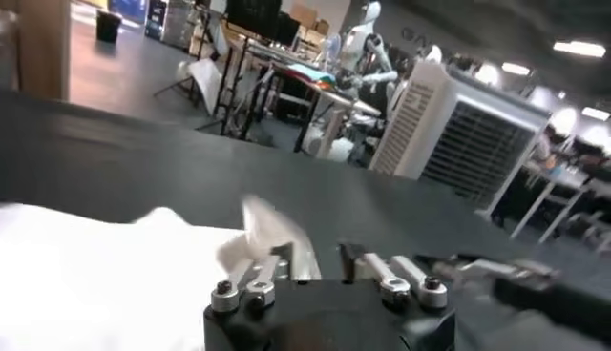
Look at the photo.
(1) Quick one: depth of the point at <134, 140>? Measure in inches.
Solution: 18.1
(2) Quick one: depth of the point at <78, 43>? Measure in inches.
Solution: 128.5
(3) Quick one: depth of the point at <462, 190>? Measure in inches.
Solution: 60.3
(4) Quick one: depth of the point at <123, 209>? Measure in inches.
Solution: 13.2
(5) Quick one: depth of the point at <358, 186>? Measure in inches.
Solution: 26.9
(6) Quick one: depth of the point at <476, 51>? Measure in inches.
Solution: 209.3
